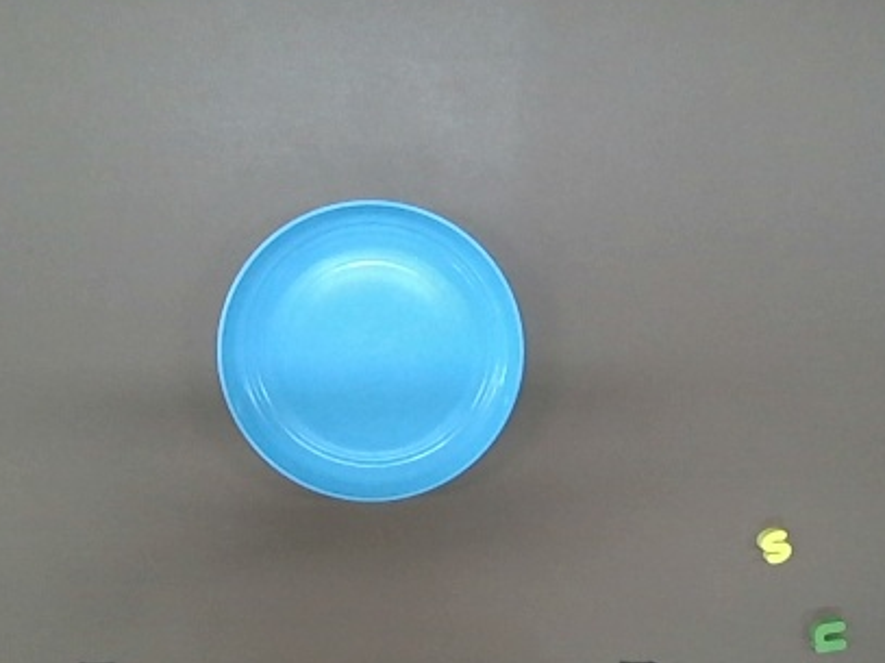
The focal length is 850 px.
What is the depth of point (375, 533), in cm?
59.4
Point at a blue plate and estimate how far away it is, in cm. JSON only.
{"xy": [370, 351], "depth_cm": 56.7}
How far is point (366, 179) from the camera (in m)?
0.553
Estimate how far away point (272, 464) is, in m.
0.559
